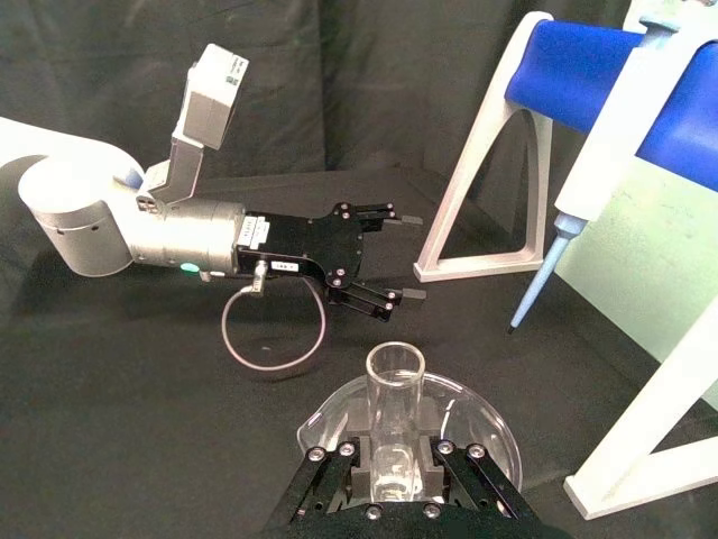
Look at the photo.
> Tell me which of point column 675, row 136 and point column 291, row 135 sits nearer to the lens.
point column 675, row 136
> What distance separates point column 405, row 465 from the camera? (in mm) Roughly is fine. Digits only.
143
> Estimate depth: point column 571, row 304. (in mm) Roughly is fine. Digits only.
492
> How far is point column 543, row 102 from where the picture was taken? (in mm) Roughly is fine. Digits only.
365
> What is the direct line distance between point column 543, row 102 and point column 73, row 364? (in mm) Roughly is fine. Digits only.
458
> is point column 21, row 457 nearer to camera compared to point column 73, row 364
Write 1 for yes and 0 for no.
1
> Estimate how far point column 291, row 135 lies from point column 675, row 136 in the physical scene. (in mm) Roughly is fine. Digits only.
575
